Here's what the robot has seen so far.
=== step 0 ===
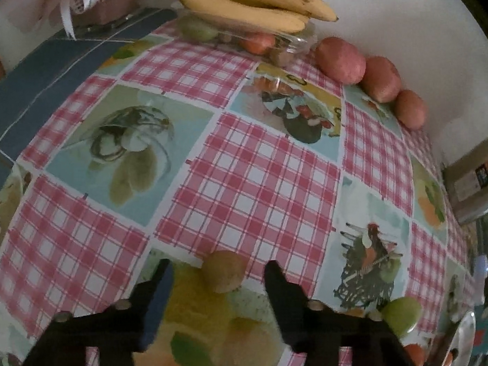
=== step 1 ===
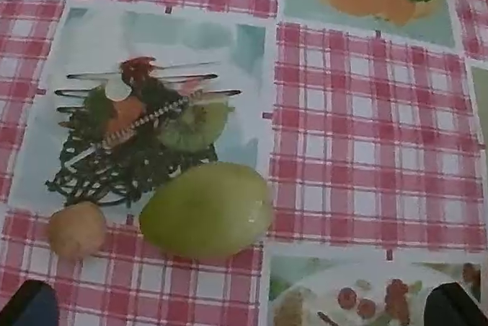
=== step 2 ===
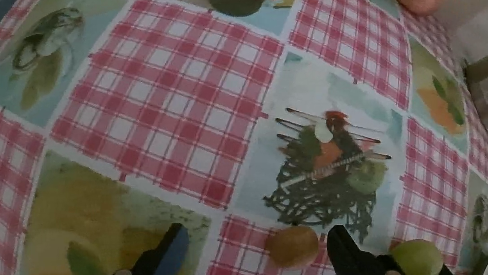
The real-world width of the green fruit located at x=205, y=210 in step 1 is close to 5 cm.
